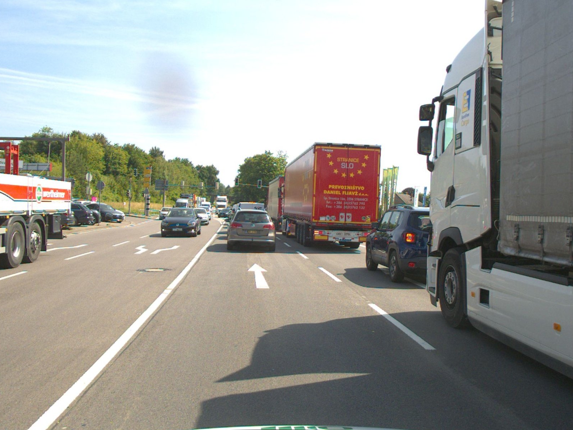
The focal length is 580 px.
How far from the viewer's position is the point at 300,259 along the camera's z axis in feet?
58.4

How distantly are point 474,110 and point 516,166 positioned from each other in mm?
1492

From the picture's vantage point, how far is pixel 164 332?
7115 mm

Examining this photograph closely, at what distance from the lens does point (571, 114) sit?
4955 millimetres

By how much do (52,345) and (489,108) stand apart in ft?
18.3

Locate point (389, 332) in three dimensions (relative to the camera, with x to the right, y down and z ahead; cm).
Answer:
(130, 142, 734)

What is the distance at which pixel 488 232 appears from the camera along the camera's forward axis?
22.5ft

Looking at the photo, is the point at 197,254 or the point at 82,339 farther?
the point at 197,254

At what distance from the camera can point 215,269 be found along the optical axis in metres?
14.1

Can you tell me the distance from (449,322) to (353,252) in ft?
43.5

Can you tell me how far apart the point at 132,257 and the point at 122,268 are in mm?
2975

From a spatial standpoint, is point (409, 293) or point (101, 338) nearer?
point (101, 338)

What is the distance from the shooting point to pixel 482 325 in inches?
274

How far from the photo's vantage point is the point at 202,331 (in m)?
7.10

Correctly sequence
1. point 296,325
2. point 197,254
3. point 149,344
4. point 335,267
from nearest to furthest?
point 149,344 → point 296,325 → point 335,267 → point 197,254

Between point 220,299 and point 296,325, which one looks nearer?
point 296,325

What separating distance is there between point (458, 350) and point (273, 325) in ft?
7.74

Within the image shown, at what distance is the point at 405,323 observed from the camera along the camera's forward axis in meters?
7.96

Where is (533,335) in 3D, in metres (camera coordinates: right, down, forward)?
(2.40, 1.12, 5.68)

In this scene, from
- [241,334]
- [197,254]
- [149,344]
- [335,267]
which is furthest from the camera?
[197,254]

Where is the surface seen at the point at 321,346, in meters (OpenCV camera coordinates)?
(0.39, 1.40, 6.49)

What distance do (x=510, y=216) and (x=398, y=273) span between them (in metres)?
6.19

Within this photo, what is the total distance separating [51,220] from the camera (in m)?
16.5
